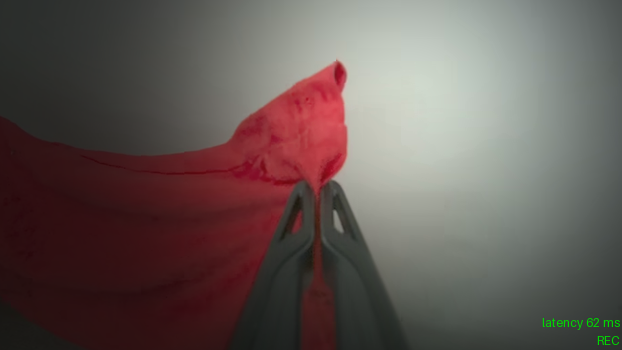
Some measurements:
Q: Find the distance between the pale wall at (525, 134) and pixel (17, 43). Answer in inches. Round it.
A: 17 inches.
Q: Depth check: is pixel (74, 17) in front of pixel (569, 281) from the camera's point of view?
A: Yes.
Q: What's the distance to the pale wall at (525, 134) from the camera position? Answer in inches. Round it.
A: 10 inches.
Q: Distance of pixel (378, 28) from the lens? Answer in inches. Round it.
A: 9 inches.
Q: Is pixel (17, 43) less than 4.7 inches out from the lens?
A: No.
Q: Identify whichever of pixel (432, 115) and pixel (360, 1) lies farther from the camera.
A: Pixel (432, 115).
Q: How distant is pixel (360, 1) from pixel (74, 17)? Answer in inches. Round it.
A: 9 inches.
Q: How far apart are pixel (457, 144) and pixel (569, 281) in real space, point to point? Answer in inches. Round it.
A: 8 inches.
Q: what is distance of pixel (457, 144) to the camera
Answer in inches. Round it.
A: 10 inches.
